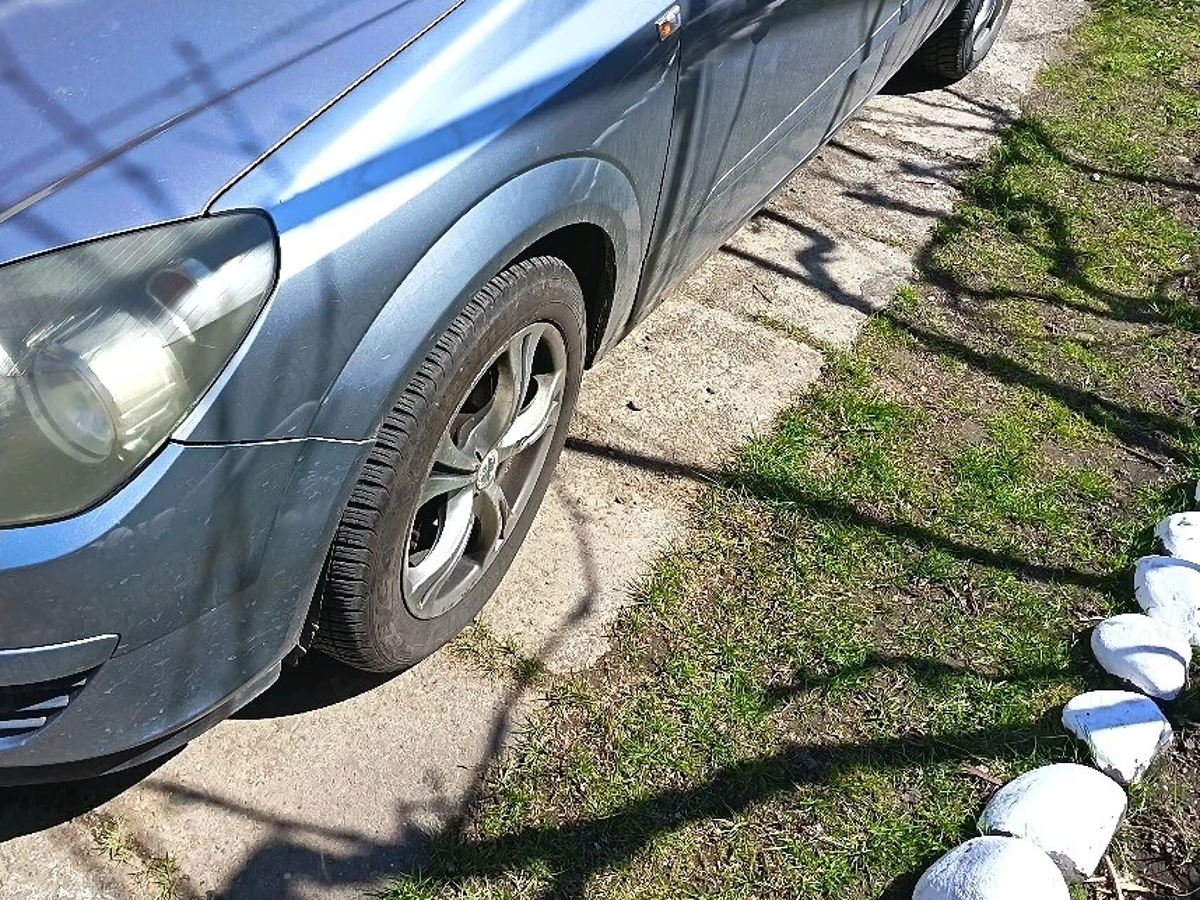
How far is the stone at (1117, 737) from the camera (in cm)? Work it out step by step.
Endpoints: (1077, 695), (1142, 776)
Physical span ≈ 15.0 cm
Span in the image = √((1142 - 1077)² + (776 - 695)²) = 104 px
Focal length ≈ 1290 px
Distance from the camera = focal length × physical span / span in the image = 1290 × 15.0 / 104 = 186.1 cm
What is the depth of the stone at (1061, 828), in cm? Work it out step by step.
Endpoints: (995, 792), (1106, 853)
Physical span ≈ 16.7 cm
Span in the image = √((1106 - 995)² + (853 - 792)²) = 127 px
Distance from the camera = focal length × physical span / span in the image = 1290 × 16.7 / 127 = 169.6 cm
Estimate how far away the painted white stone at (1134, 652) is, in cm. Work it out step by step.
Endpoints: (1093, 630), (1186, 682)
Physical span ≈ 16.4 cm
Span in the image = √((1186 - 1093)² + (682 - 630)²) = 107 px
Distance from the camera = focal length × physical span / span in the image = 1290 × 16.4 / 107 = 197.7 cm
